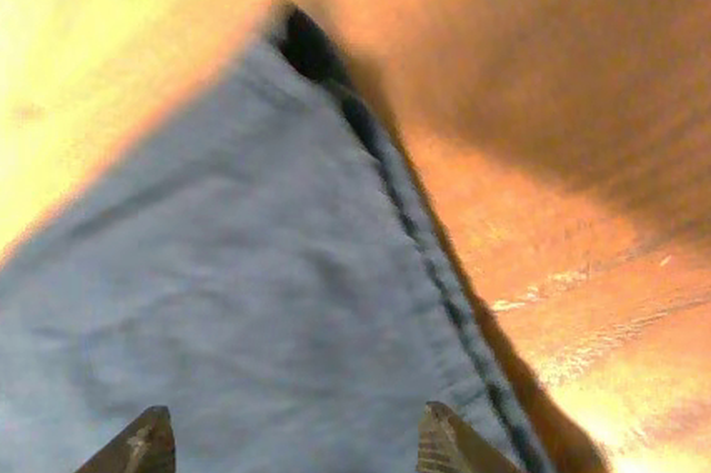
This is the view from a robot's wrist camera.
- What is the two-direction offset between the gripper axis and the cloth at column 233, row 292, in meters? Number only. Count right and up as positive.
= -0.025, -0.037
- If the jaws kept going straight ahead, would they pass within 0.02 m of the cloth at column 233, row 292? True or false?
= False
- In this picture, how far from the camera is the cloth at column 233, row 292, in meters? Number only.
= 0.221
